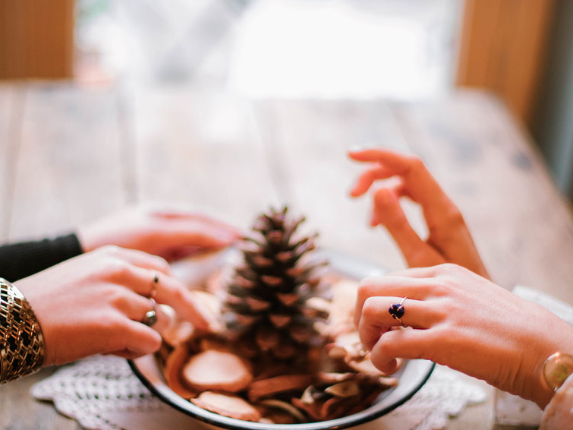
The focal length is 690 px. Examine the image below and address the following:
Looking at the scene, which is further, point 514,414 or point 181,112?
point 181,112

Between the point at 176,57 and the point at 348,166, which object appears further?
the point at 176,57

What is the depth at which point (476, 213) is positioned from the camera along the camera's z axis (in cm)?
104

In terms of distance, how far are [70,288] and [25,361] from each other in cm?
7

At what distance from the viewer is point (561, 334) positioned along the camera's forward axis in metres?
0.57

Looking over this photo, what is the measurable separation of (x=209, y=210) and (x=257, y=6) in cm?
110

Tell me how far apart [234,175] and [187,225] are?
28 cm

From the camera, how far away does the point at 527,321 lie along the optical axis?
57 cm

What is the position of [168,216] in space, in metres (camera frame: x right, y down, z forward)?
(-0.15, 0.00, 0.85)

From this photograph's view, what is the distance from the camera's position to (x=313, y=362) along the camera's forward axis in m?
0.66

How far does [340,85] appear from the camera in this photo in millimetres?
2037

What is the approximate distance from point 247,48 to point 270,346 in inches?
55.8

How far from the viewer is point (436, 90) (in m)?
2.01

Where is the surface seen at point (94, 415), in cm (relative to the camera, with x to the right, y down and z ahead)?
(-18, 19, 65)

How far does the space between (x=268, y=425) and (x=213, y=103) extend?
2.77 feet

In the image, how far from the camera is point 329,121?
1.27 metres

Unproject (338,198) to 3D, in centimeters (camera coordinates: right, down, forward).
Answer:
(8, -2, 106)

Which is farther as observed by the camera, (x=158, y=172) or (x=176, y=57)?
(x=176, y=57)

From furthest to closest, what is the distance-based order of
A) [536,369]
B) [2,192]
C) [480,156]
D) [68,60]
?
[68,60], [480,156], [2,192], [536,369]

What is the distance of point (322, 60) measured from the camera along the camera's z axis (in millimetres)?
1979

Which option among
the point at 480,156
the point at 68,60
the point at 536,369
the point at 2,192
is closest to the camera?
the point at 536,369

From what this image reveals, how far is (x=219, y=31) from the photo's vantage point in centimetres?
189

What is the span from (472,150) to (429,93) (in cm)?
85
